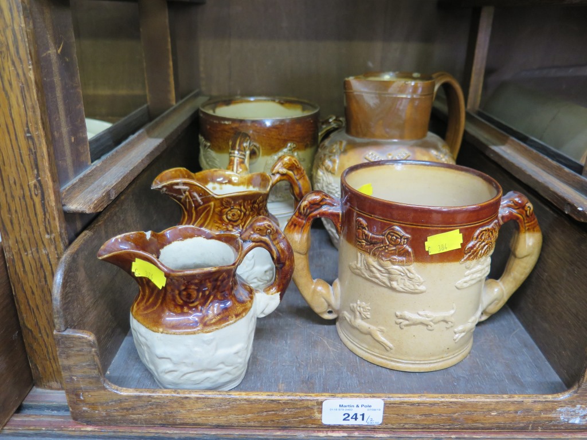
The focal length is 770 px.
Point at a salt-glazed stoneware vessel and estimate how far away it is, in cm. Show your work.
Position in the image: (413, 259)
Endpoints: (302, 292), (536, 222)
Size in the image = √((536 − 302)² + (292 − 222)²) = 244 px
Physical size ≈ 22.5 cm
Distance from the camera = focal length × physical size ÷ size in the image = 770 × 22.5 ÷ 244 = 71.0 cm
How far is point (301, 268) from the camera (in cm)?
74.1
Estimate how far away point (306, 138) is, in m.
0.951
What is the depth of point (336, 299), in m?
0.750
